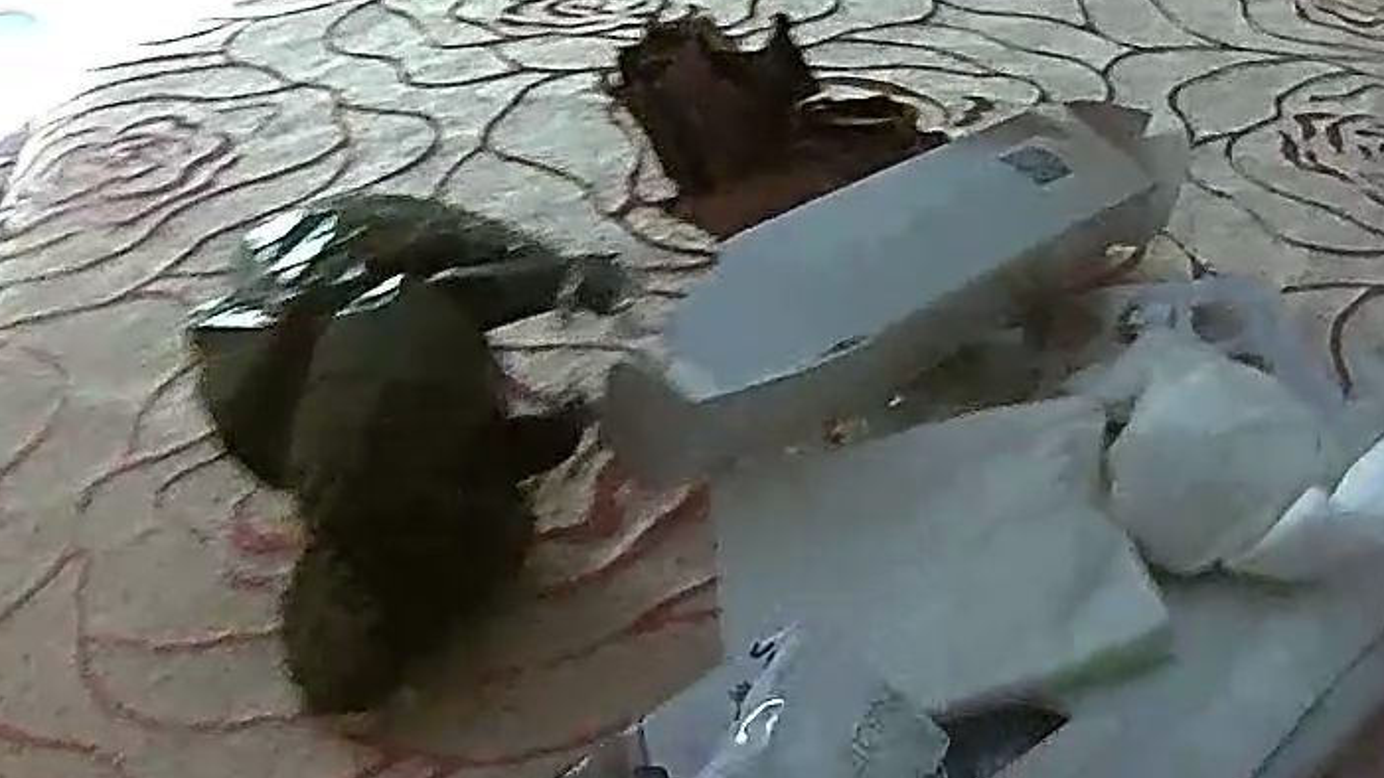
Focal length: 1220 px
Q1. If this photo is mirrored horizontally, which side of the brown wrapper near (x=743, y=109) will the flat grey package near (x=1345, y=662) be on, left or right?
A1. Left.

Q2. A person faces the camera. To push the brown wrapper near (x=743, y=109) toward the flat grey package near (x=1345, y=662), which way should they slide it, their left or right?
A2. Left.

